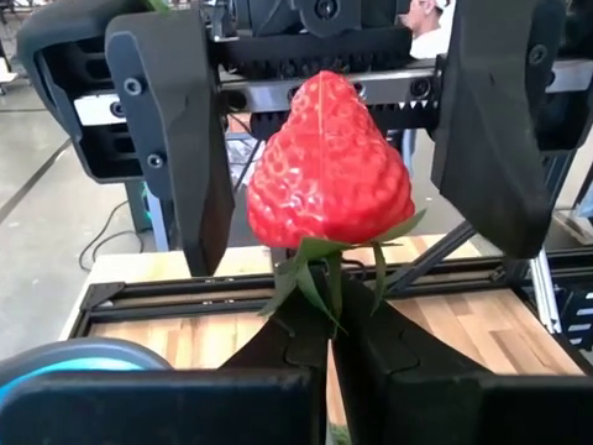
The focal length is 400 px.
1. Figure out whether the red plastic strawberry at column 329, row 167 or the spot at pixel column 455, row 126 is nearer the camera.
the red plastic strawberry at column 329, row 167
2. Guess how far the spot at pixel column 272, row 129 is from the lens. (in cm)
about 14.5 cm
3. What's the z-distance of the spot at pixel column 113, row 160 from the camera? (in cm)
about 15.7 cm
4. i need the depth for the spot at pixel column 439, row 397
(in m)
about 0.044 m
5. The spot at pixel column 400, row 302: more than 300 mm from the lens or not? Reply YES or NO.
YES
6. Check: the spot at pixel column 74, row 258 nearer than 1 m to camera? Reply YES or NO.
NO
